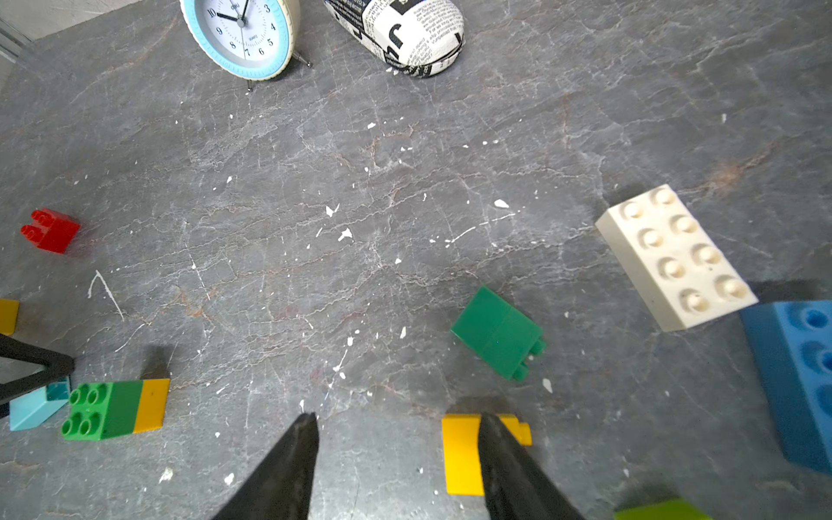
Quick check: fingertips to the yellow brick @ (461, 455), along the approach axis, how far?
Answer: 28 millimetres
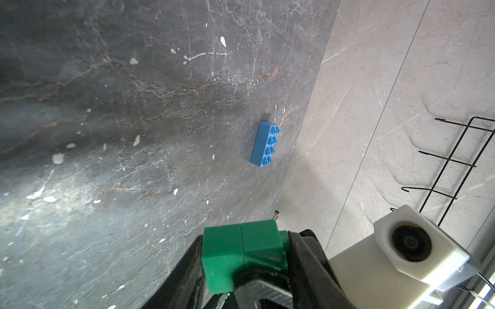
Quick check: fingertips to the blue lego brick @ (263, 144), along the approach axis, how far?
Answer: 168 millimetres
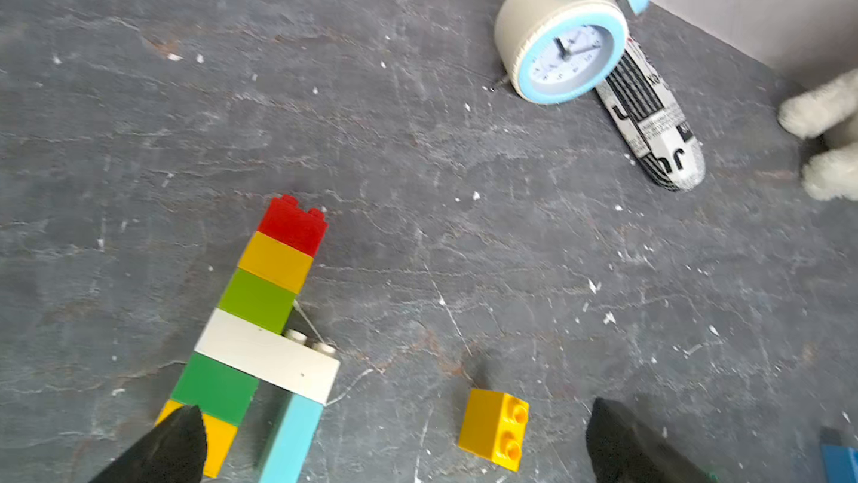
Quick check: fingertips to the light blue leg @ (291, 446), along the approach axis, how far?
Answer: 52 millimetres
